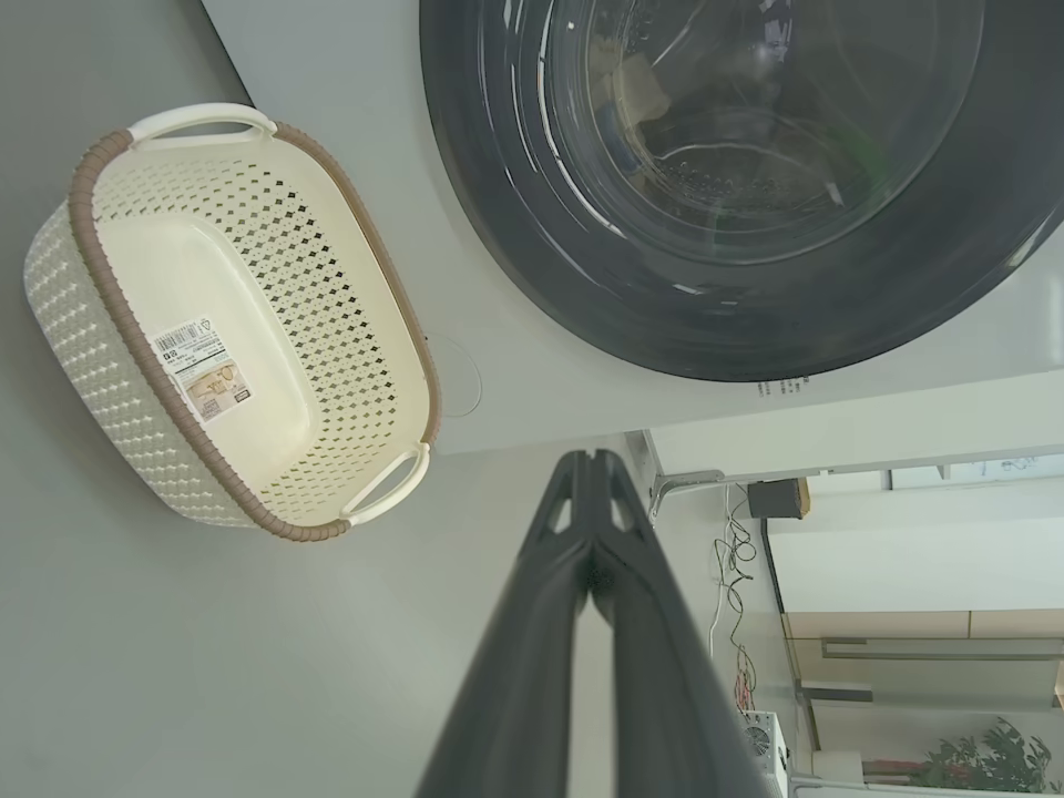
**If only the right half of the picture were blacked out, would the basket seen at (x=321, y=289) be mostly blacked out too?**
no

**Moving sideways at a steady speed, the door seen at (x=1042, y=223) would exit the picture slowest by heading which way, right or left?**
left

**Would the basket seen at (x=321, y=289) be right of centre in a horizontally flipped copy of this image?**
yes

